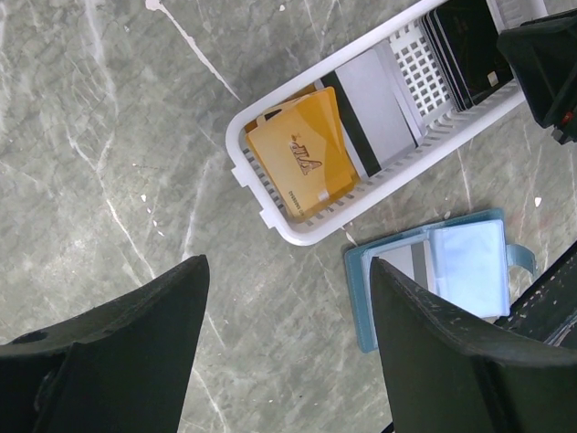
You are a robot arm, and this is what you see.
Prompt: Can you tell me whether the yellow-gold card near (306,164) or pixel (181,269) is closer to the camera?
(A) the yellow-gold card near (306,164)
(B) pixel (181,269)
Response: (B) pixel (181,269)

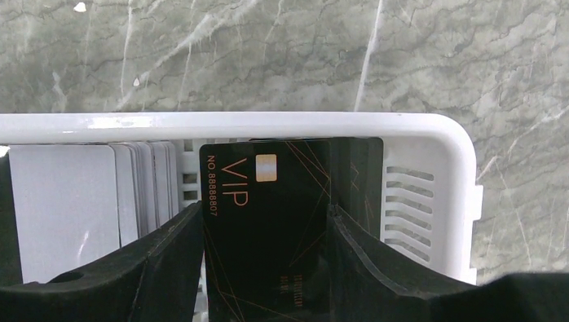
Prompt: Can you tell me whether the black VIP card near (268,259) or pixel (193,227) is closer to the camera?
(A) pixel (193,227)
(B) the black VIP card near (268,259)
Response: (A) pixel (193,227)

